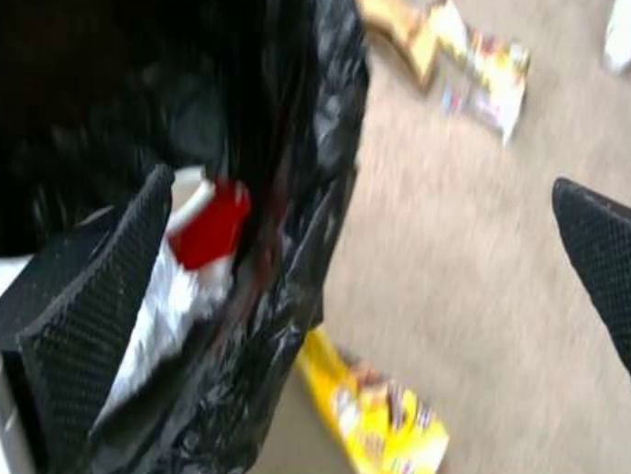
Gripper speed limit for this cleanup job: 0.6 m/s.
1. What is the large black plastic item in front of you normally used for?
Holding trash
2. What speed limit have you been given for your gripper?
My gripper speed limit for this job is 0.6 m/s.
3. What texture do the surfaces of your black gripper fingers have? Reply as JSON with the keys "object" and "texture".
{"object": "gripper fingers", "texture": "ridged"}
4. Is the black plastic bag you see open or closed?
The black plastic bag is open.
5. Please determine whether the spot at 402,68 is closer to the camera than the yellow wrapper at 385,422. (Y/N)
N
